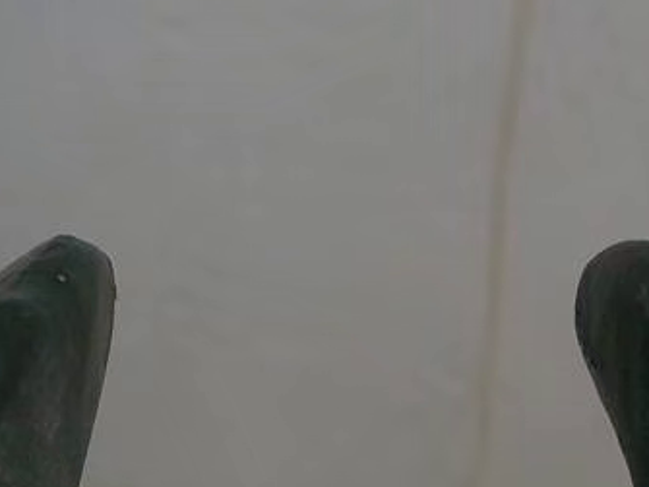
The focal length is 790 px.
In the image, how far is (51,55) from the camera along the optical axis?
1.363ft

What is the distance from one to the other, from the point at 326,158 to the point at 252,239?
0.236 ft

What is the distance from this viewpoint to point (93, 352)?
0.091m

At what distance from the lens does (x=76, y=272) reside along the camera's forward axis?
0.293 ft

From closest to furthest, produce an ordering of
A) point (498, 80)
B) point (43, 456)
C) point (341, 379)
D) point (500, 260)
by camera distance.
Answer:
point (43, 456)
point (498, 80)
point (500, 260)
point (341, 379)

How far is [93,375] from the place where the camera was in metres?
0.092

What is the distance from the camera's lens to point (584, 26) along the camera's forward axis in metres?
0.357

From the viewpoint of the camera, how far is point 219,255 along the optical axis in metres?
0.467

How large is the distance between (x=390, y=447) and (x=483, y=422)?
0.067 metres

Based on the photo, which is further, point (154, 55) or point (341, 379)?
point (341, 379)

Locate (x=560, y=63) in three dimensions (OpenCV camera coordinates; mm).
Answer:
(109, -84, 368)

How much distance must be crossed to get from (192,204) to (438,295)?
0.494 feet

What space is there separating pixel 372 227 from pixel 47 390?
1.208 ft

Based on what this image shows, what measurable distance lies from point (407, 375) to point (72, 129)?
0.249 meters

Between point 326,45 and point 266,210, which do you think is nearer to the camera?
point 326,45

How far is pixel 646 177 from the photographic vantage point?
393 millimetres

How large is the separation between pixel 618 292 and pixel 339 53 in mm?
308

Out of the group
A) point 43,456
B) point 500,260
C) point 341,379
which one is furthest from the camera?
point 341,379

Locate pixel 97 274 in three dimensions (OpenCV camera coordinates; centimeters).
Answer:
(-2.8, 0.4, 9.5)

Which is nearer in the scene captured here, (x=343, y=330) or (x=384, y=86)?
(x=384, y=86)

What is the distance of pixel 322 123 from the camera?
1.334 ft

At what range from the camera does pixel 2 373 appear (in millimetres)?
66

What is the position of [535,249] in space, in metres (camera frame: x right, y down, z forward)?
(0.112, 0.003, 0.425)
